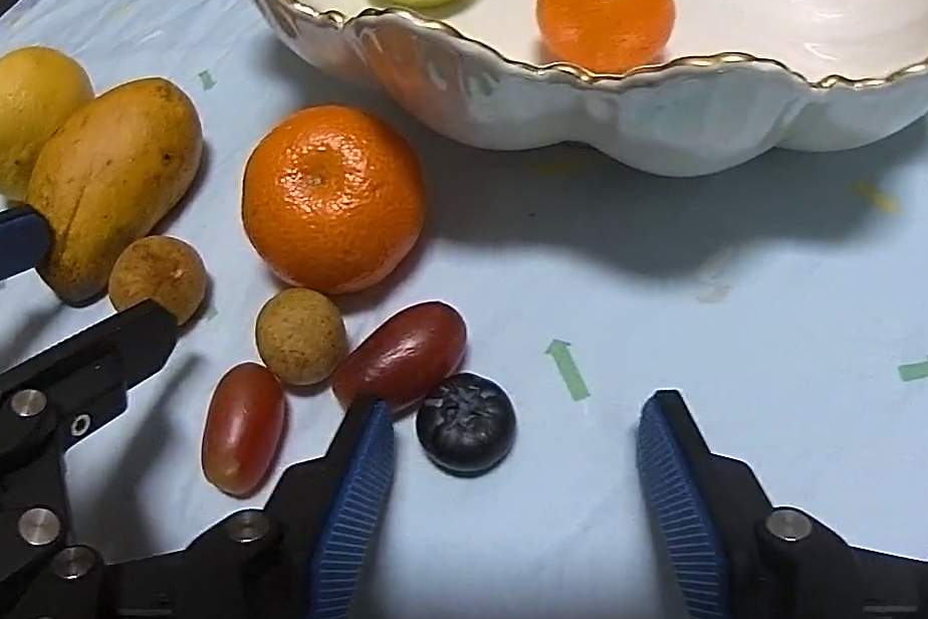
Between the white scalloped gold-rimmed bowl at 859,117 and the image centre, which has the larger pixel x-coordinate, the centre or the object?
Answer: The object.
To slide the red grape tomato at 243,425 to the horizontal centre of the photo, which way should it move, right or left?
Answer: Right.
If the dark blueberry is tapped gently on its right side as the camera sees it, so it shifts a bit, are the red grape tomato at 243,425 and the dark blueberry further apart or closer together afterwards?
Answer: Closer together.
Would it be wrong to deny that the small tangerine at 605,8 is to the left of the dark blueberry, from the camera's perspective?
Answer: No.
Sweeping your eyes across this photo in one direction, from which side, left or right, should you start so that the yellow round citrus is seen before the small tangerine at 605,8?
Answer: Left.
